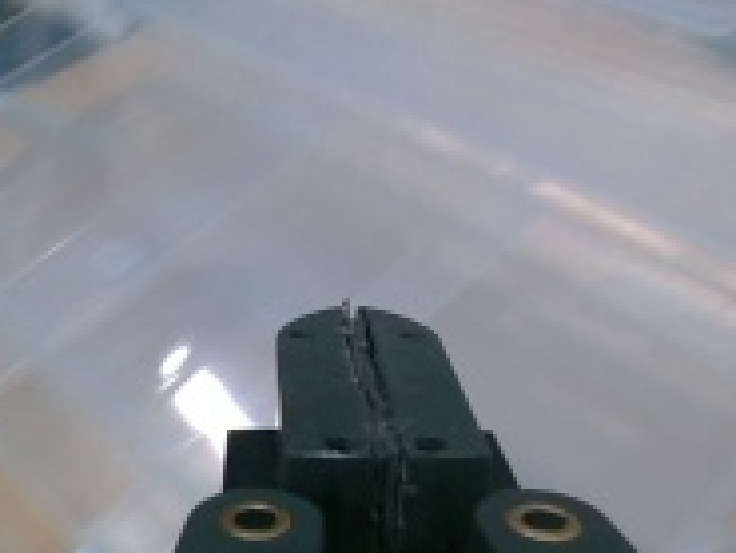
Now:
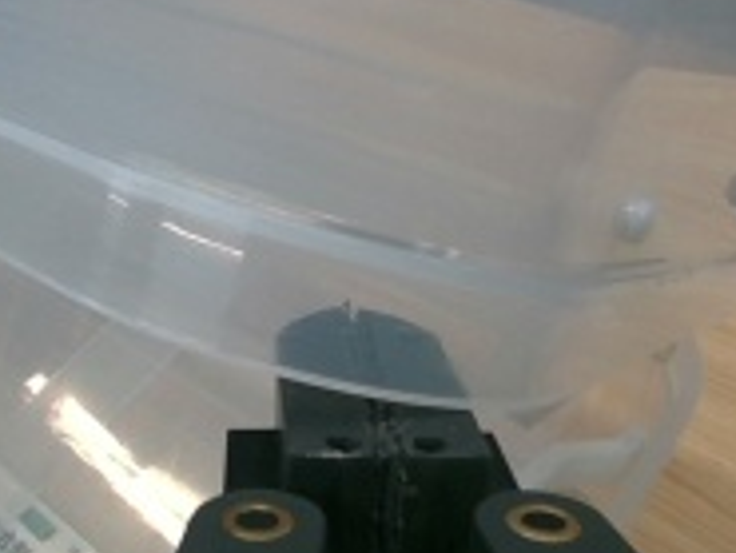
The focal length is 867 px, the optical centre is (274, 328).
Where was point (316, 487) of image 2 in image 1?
on the gripper
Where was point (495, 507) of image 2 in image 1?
on the gripper
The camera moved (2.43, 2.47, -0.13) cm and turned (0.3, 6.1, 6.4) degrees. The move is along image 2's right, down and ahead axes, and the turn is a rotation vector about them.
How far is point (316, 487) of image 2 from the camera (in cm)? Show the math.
Match in image 1: it moves with the camera, so can't triangulate
Estimated depth ≈ 8.4 cm
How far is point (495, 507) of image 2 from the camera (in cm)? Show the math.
Match in image 1: it moves with the camera, so can't triangulate
Estimated depth ≈ 7.5 cm
